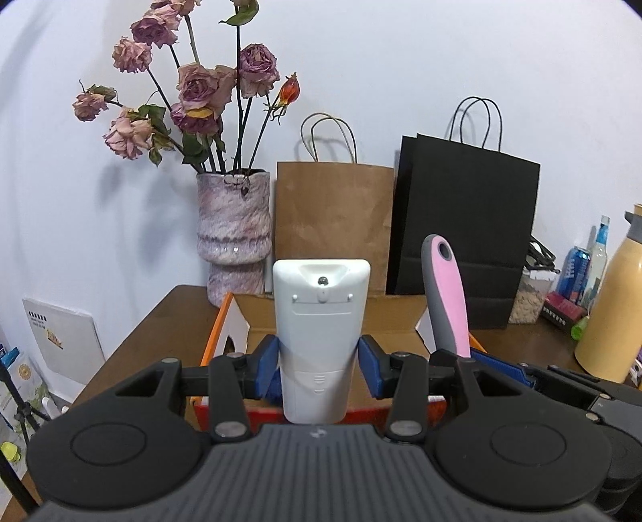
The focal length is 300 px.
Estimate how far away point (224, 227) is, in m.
0.454
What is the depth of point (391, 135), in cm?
51.7
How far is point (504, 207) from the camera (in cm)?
44.5
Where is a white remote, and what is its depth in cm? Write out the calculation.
Location: (321, 329)
Edges: (280, 341), (358, 341)
Span in the image = 358 − 280 = 78 px
Physical span ≈ 3.8 cm
Distance = focal length × physical span / span in the image = 300 × 3.8 / 78 = 14.6 cm
